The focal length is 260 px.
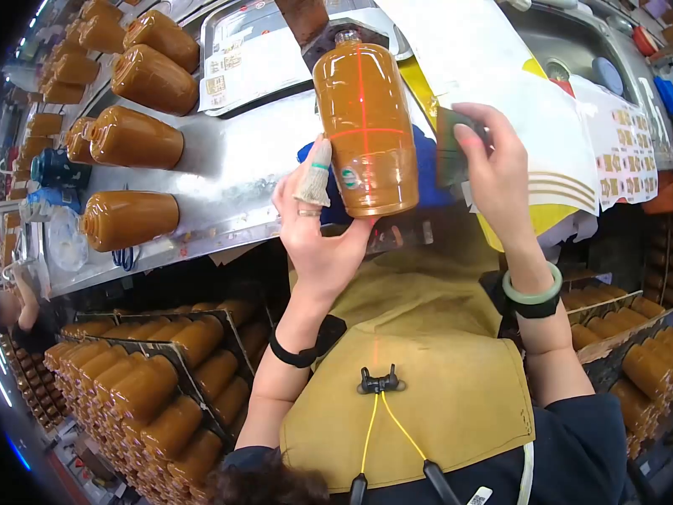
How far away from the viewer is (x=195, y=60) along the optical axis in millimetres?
333

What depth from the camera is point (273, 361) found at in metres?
0.325

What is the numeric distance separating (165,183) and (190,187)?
0.066 metres

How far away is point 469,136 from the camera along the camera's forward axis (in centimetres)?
21.4

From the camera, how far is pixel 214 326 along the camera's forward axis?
0.599 m

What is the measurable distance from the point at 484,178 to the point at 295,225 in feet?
0.570

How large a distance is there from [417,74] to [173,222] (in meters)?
0.438

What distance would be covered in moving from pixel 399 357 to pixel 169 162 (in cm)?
44.4

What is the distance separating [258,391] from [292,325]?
14.0cm

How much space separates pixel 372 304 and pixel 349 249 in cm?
17.1

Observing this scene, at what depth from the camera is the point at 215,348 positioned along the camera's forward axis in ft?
1.971

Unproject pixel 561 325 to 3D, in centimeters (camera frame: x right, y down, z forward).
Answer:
(26.9, 9.3, 21.5)

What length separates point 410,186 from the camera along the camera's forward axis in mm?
233

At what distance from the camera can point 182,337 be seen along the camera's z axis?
513 mm

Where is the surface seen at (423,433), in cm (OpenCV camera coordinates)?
(6.0, 13.3, 14.7)

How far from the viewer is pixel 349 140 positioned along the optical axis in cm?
20.6

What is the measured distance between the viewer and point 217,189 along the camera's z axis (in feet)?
1.208

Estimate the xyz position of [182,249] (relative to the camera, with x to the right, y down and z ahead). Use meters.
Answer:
(-0.266, -0.004, 0.390)
